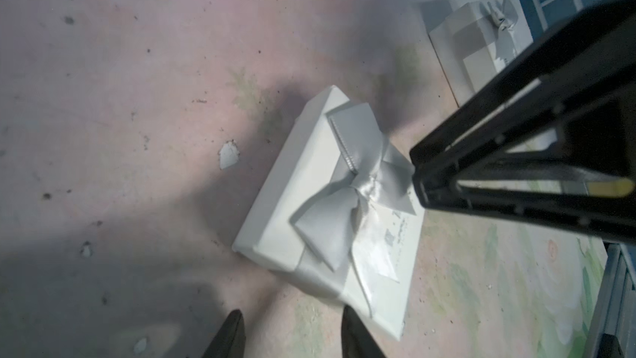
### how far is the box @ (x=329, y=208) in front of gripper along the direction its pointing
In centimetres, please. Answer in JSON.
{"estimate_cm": 1.4}

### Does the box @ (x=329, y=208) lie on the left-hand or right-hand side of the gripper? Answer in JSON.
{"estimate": "right"}

